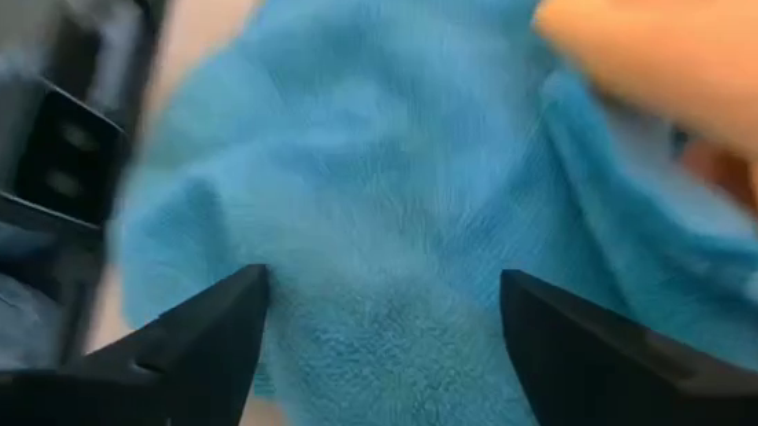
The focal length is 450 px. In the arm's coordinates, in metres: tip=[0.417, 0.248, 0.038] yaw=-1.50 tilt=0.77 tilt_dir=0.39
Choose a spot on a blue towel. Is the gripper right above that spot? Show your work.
Blue towel: pixel (387, 154)
Spot straight below the gripper: (393, 286)
Error right in the picture ≈ -0.001 m
Error up in the picture ≈ 0.039 m
Picture right, in the arm's axes = (cos(yaw), sin(yaw)) = (cos(-1.50), sin(-1.50)) = (0.071, -0.997)
Picture up, in the arm's axes = (-sin(yaw), cos(yaw)) = (0.997, 0.071)
Move = error right × picture right + error up × picture up = -0.001 × (0.071, -0.997) + 0.039 × (0.997, 0.071) = (0.039, 0.004) m
New position = tip + move = (0.417, 0.248) + (0.039, 0.004) = (0.456, 0.252) m
Distance to move = √(0.039² + 0.004²) = 0.039 m
Lined up (within 0.02 m)? 0.039 ≥ 0.02, so no
